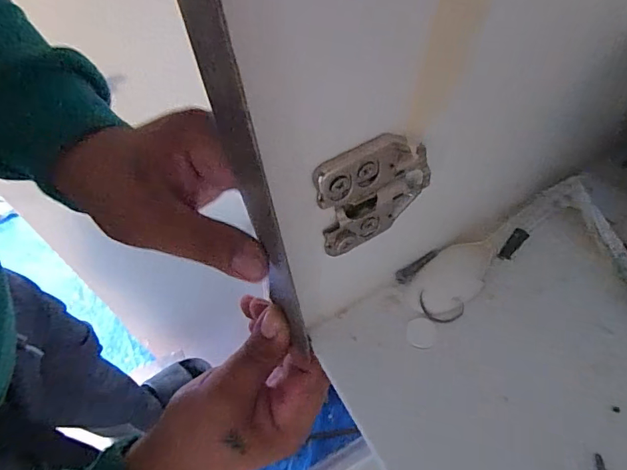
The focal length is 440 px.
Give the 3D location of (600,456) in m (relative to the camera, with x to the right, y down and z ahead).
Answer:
(0.121, 0.094, 0.178)

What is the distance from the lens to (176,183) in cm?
22.0

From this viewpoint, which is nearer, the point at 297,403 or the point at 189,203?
the point at 189,203

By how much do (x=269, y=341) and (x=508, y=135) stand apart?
0.591 ft

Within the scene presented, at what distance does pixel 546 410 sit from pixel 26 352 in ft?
1.939

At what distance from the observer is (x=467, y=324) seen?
222mm

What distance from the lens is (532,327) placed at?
218mm

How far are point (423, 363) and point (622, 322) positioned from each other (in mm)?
104

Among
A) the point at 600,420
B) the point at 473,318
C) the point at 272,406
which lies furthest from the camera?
the point at 272,406

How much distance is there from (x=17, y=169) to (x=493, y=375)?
30.1cm

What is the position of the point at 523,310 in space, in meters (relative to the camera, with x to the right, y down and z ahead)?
(0.111, 0.040, 0.223)

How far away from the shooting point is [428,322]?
0.225 meters

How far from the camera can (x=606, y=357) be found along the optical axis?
0.203 m

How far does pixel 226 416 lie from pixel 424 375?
0.356 ft

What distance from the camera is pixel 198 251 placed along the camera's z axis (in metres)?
0.221

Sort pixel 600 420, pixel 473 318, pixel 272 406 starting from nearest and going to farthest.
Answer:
pixel 600 420, pixel 473 318, pixel 272 406

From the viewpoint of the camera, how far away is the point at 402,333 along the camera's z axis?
0.223 m

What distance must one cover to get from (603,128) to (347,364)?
0.186 m

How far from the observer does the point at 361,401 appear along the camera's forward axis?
21.0 cm

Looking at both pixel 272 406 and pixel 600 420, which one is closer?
pixel 600 420

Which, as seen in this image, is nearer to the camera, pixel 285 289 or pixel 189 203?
pixel 189 203

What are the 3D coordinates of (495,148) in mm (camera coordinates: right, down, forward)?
(106, -50, 246)

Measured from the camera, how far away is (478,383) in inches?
8.07
